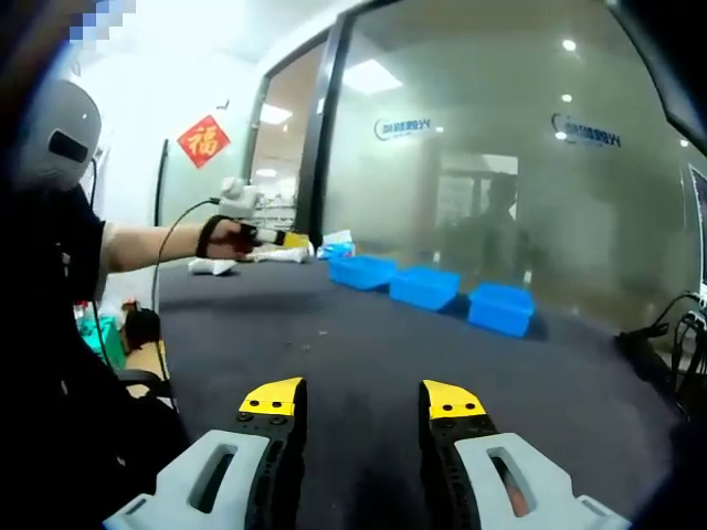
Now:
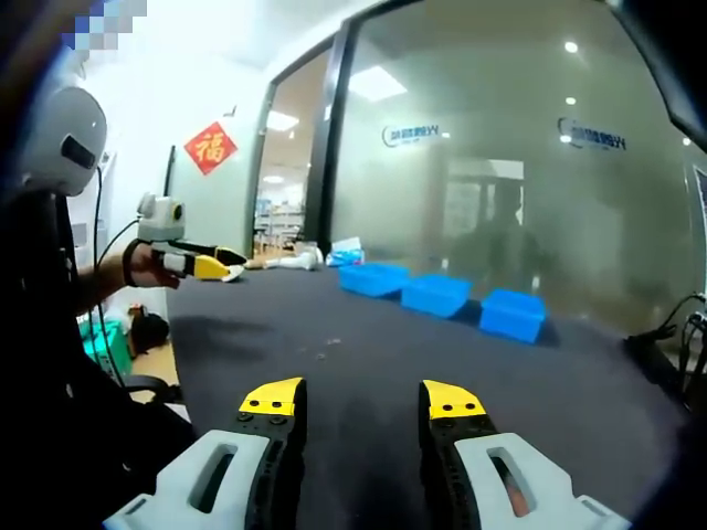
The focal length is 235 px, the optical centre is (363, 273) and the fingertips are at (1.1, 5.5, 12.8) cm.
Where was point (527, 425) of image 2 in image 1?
[521, 420]
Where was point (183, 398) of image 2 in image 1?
[175, 392]
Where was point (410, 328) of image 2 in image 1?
[399, 321]
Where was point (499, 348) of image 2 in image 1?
[488, 342]
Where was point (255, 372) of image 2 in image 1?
[245, 366]
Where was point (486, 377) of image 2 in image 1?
[476, 371]
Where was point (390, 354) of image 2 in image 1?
[378, 347]
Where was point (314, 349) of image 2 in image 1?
[300, 341]
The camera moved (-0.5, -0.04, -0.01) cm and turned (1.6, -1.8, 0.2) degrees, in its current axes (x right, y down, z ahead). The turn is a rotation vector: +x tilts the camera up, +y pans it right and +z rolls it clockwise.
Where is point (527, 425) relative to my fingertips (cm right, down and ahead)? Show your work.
Match in image 1: (521, 420)
Lens distortion: too large to triangulate
Depth ~ 14.0 cm
Right of the camera ~ 14.9 cm
Down from the camera ~ 13.9 cm
Offset = (right, down, depth) - fingertips = (14.9, 13.9, 14.0) - (1.1, 5.5, 12.8) = (13.8, 8.4, 1.2) cm
If I closed now, would that point be between the fingertips? no
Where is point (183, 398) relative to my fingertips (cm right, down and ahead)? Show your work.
Match in image 1: (175, 392)
Lens distortion: too large to triangulate
Depth ~ 14.2 cm
Right of the camera ~ -16.3 cm
Down from the camera ~ 11.3 cm
Offset = (right, down, depth) - fingertips = (-16.3, 11.3, 14.2) - (1.1, 5.5, 12.8) = (-17.4, 5.8, 1.4) cm
If I closed now, would that point be between the fingertips? no
